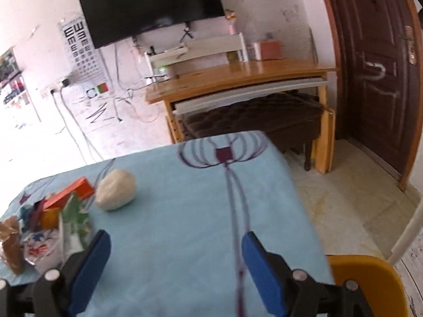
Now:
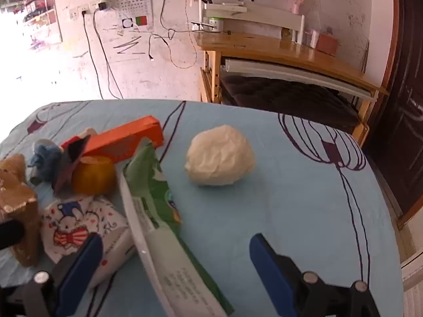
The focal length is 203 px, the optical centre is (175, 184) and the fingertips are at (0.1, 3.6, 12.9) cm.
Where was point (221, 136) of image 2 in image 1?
[110, 177]
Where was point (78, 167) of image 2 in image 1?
[40, 215]
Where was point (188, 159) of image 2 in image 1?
[96, 197]
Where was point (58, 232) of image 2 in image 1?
[32, 249]
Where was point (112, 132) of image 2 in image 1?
[63, 192]
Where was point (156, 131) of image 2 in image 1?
[86, 185]
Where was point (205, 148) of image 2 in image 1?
[102, 188]
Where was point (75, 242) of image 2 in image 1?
[40, 252]
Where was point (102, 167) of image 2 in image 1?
[53, 212]
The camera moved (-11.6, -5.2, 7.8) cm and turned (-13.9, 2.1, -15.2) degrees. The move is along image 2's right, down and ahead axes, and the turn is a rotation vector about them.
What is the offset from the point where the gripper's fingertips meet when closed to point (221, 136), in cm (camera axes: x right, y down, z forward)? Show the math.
Match in image 1: (110, 177)
Lens distortion: small
With the camera's turn undone = (110, 177) rotated by (13.9, -2.1, 15.2) degrees = (109, 107)
Parallax in x = 109 - 221 = -112 px
Pixels from centre = 109 - 175 = -66 px
Depth = (focal length * move right - pixels from centre * move ahead) / parallax = (203 * (-11.6) - (-66) * 7.8) / (-112) = (-2354.8 - (-514.8)) / (-112) = -1840 / (-112) = 16.4 cm
Right of the camera = (x - centre x) * depth / focal length = (221 - 175) * 16.4 / 203 = 3.7 cm
Down from the camera = (y - centre y) * depth / focal length = (136 - 184) * 16.4 / 203 = -3.9 cm
Offset = (right, down, depth) - fingertips = (3.7, -3.9, 16.4) - (0.1, 3.6, 12.9) = (3.6, -7.5, 3.5) cm
If I closed now, would that point be between the fingertips? no
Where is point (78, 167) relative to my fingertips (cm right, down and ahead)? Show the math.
Match in image 1: (40, 215)
Lens distortion: too large to triangulate
Depth ~ 14.8 cm
Right of the camera ~ -7.8 cm
Down from the camera ~ -1.3 cm
Offset = (right, down, depth) - fingertips = (-7.8, -1.3, 14.8) - (0.1, 3.6, 12.9) = (-7.9, -4.9, 1.9) cm
If I closed now, would that point be between the fingertips? no
